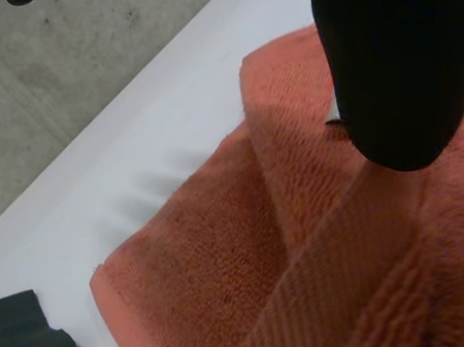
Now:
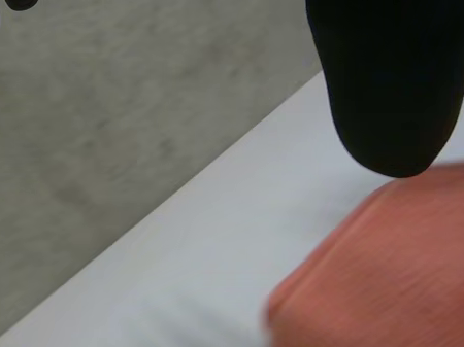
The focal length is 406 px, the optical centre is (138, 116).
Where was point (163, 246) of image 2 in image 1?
[142, 102]
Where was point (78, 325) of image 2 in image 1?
[63, 189]
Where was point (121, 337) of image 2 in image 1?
[108, 179]
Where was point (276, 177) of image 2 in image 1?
[254, 8]
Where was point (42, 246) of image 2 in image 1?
[15, 133]
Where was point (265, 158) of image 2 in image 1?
[239, 2]
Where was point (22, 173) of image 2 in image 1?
out of view
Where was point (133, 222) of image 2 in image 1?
[108, 99]
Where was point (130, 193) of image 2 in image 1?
[100, 69]
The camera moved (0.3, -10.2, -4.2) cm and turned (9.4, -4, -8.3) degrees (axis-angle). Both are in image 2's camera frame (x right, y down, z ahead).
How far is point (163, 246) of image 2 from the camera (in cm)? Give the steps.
Match in image 1: (142, 102)
Lens distortion: small
Without the rotation = (142, 102) rotated by (-9.4, 4, 8.3) degrees = (168, 172)
Parallax in y = 172 - 246 = -74 px
Pixels from centre = 172 - 116 = 56 px
Depth = (focal length · move down - pixels from centre · move ahead) / parallax = (406 · (-10.2) - 56 · (-4.2)) / (-74) = (-4141.2 - (-235.2)) / (-74) = -3906 / (-74) = 52.8 cm
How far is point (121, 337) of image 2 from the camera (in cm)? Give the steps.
Match in image 1: (108, 179)
Lens distortion: small
Without the rotation = (108, 179) rotated by (-9.4, 4, 8.3) degrees = (122, 246)
Parallax in y = 246 - 337 = -91 px
Pixels from centre = 246 - 116 = 130 px
Depth = (focal length · move down - pixels from centre · move ahead) / parallax = (406 · (-10.2) - 130 · (-4.2)) / (-91) = (-4141.2 - (-546)) / (-91) = -3595.2 / (-91) = 39.5 cm
